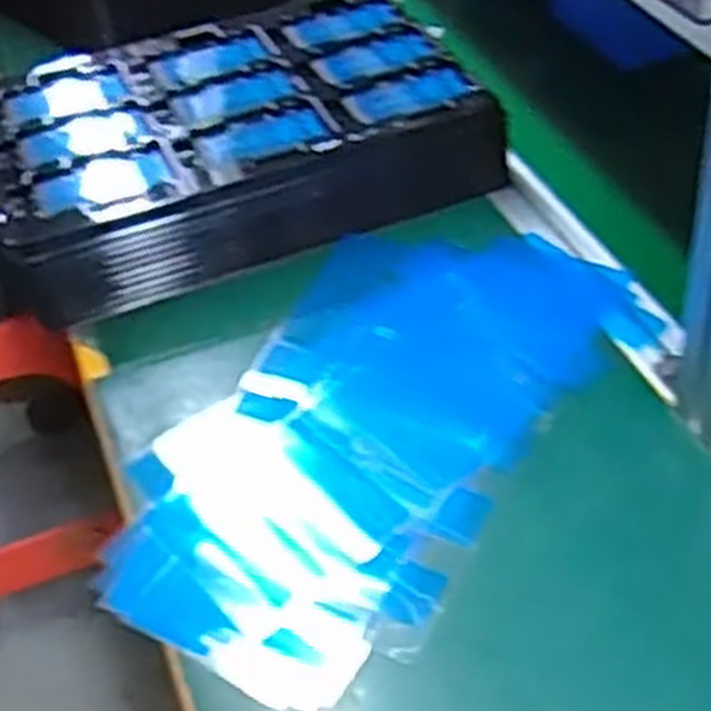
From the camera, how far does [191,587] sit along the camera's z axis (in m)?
0.556

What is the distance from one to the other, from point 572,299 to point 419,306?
0.097m

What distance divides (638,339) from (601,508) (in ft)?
0.431

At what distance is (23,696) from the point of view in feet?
4.412

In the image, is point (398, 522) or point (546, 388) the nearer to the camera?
point (398, 522)

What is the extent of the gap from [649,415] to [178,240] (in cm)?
32.3

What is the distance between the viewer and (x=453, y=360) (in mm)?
658

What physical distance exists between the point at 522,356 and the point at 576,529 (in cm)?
13.2

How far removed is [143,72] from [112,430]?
0.328 m

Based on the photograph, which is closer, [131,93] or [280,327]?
[280,327]

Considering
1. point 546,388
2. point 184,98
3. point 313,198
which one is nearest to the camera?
point 546,388

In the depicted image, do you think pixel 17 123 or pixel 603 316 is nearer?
pixel 603 316

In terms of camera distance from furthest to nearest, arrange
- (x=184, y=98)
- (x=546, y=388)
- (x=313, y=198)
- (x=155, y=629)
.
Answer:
1. (x=184, y=98)
2. (x=313, y=198)
3. (x=546, y=388)
4. (x=155, y=629)

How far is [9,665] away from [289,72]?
0.899m

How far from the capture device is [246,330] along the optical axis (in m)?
0.688

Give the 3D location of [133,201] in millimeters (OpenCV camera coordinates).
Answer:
(-143, -99, 718)

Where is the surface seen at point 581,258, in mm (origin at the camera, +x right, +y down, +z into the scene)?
(151, -64, 720)

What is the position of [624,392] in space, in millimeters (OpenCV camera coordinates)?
(153, 21, 612)

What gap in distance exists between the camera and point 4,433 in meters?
1.617

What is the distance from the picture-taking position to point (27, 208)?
71.5 cm

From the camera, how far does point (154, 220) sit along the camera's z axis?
0.715 meters

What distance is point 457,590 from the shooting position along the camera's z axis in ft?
1.768

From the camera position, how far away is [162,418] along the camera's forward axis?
63.6 cm
